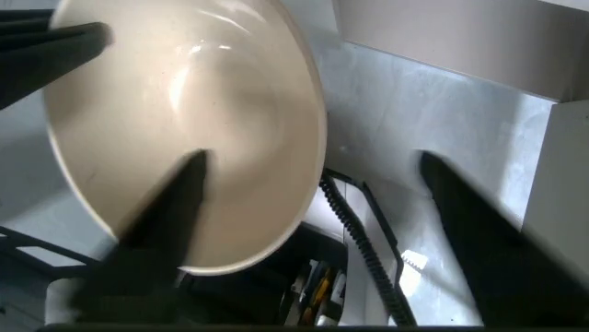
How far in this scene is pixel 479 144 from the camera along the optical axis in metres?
0.625

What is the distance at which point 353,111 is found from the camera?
26.69 inches

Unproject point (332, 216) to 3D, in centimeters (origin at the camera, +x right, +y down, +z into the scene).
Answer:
(6.7, 8.3, 49.4)

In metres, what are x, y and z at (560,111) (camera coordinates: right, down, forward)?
(0.429, -0.087, 0.473)

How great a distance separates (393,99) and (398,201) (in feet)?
0.752

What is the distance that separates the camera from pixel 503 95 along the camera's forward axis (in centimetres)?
59.7

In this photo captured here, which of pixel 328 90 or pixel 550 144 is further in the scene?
pixel 328 90

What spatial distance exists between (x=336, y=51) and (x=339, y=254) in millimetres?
433

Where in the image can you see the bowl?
[184, 101]

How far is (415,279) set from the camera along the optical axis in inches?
27.33

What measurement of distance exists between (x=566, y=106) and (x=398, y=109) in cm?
27.7

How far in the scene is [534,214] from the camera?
1.602 feet

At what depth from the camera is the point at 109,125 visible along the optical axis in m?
0.166

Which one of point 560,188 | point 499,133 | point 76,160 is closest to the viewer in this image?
point 76,160

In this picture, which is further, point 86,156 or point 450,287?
point 450,287

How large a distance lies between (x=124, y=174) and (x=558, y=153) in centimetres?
58.5

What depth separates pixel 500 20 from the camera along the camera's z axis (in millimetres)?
477

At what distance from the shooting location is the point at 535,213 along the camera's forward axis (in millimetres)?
486
